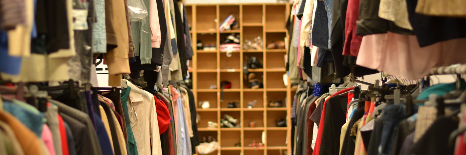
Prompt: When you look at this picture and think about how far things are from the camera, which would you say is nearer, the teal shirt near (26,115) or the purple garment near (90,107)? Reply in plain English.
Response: Going with the teal shirt.

